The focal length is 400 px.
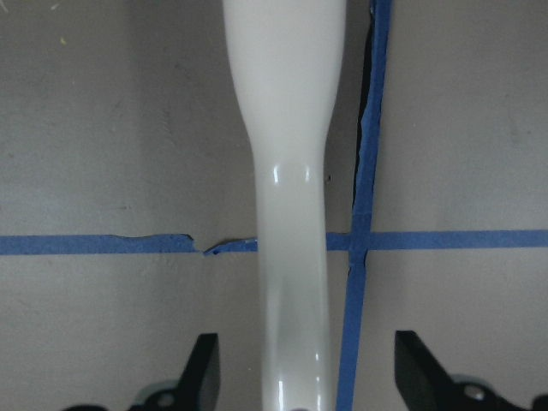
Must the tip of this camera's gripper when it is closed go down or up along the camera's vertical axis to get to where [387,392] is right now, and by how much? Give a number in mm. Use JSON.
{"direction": "down", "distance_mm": 53}

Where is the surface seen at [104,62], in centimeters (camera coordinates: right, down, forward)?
(-7.3, -6.1, 16.9)

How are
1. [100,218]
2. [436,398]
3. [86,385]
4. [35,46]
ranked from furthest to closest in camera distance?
[86,385], [100,218], [35,46], [436,398]

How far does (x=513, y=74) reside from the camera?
0.182m

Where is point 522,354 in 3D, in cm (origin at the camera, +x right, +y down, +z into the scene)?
(14.7, 8.7, 23.4)

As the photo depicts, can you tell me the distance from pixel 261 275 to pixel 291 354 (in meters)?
0.028

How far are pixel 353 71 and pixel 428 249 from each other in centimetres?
9.9

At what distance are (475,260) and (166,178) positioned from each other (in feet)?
0.543

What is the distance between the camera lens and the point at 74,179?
18.3 centimetres

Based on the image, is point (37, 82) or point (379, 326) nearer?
point (37, 82)

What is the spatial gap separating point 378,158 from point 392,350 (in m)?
0.113

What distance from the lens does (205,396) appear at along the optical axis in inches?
4.90

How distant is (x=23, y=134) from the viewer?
17.5cm

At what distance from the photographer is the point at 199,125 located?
0.180m

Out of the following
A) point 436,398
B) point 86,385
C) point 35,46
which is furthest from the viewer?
point 86,385

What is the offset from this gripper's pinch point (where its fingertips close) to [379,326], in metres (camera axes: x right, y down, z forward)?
(0.046, 0.009, 0.060)

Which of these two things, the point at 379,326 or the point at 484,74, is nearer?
the point at 484,74

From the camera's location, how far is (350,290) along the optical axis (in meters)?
0.212

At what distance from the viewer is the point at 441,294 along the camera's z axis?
0.713ft

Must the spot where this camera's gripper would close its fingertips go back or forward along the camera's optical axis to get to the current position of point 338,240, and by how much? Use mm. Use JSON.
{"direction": "forward", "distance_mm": 42}

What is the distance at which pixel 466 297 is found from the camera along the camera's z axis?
21.9 centimetres

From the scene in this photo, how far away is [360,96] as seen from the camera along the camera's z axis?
0.180 meters

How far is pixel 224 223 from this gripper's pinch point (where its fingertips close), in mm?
71

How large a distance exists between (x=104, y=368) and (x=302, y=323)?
14.2 cm

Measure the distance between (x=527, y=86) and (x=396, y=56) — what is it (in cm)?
6.5

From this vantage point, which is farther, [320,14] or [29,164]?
[29,164]

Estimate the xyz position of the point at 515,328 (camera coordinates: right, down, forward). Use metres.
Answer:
(0.138, 0.070, 0.228)
